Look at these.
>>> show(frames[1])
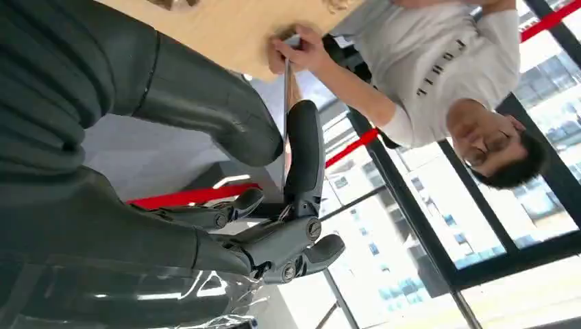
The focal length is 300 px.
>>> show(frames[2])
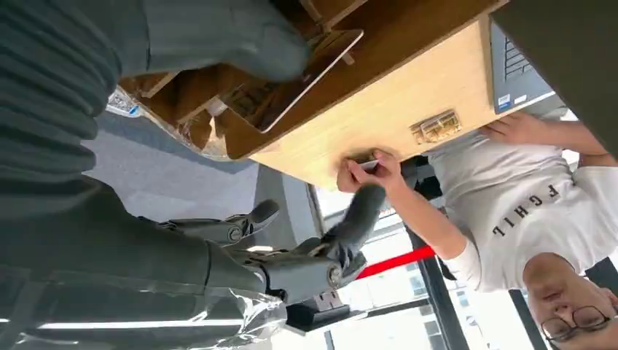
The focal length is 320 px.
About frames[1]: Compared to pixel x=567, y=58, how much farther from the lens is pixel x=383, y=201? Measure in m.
1.08
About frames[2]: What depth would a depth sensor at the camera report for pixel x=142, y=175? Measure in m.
1.93
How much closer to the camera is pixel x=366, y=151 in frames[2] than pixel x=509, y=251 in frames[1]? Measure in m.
2.29
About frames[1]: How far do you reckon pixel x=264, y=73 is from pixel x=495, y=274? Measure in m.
3.30
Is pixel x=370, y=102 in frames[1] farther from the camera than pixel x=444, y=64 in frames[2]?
Yes.
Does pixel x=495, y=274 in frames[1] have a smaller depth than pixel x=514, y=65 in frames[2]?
No.
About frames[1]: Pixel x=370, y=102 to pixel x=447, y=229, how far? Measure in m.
2.91
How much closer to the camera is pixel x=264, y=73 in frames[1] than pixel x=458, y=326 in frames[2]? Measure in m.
2.25
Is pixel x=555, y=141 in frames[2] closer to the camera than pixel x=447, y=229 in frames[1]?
Yes.
